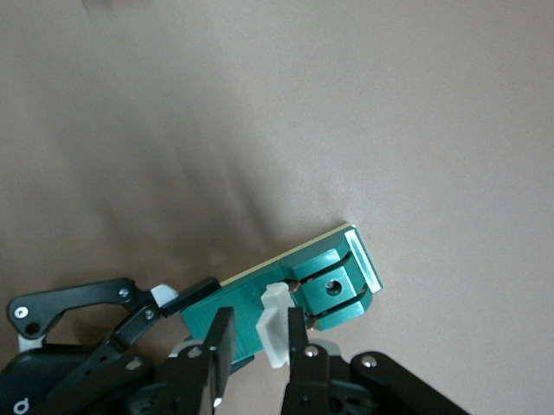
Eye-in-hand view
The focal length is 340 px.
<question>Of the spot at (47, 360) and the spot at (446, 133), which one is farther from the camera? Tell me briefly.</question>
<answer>the spot at (446, 133)</answer>
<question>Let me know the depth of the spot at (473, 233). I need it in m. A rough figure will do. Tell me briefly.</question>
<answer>The depth is 0.23 m.</answer>
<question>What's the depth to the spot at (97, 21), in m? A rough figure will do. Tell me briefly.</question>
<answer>I'd estimate 0.22 m.</answer>
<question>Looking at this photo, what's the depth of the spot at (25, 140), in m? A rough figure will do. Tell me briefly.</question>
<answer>0.22 m or so.</answer>
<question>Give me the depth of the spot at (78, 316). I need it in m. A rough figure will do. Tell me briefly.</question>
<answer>Depth: 0.23 m.</answer>
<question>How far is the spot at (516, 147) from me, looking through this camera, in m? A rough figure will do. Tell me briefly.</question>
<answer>Estimated at 0.23 m.</answer>
